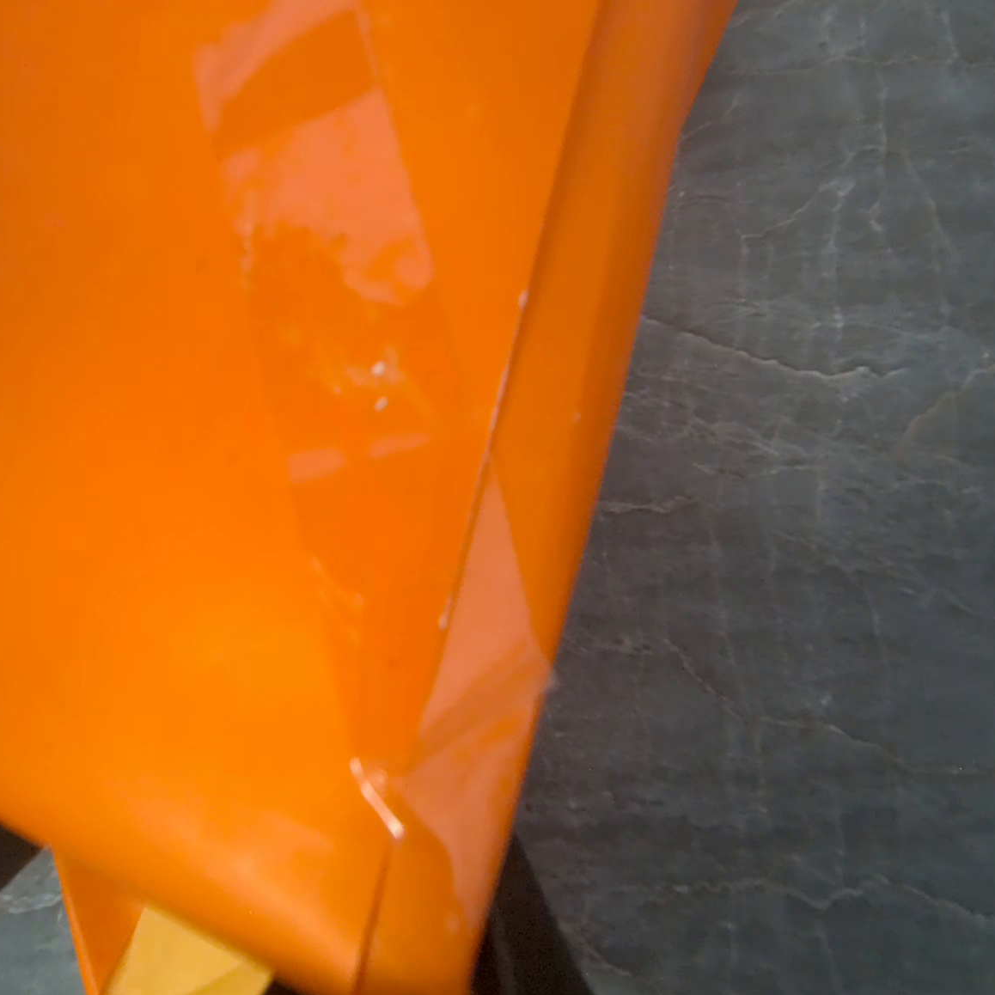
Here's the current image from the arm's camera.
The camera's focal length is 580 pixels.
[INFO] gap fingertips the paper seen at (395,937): 3.8 cm
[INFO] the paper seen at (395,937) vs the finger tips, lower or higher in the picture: lower
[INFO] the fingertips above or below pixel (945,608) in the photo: below
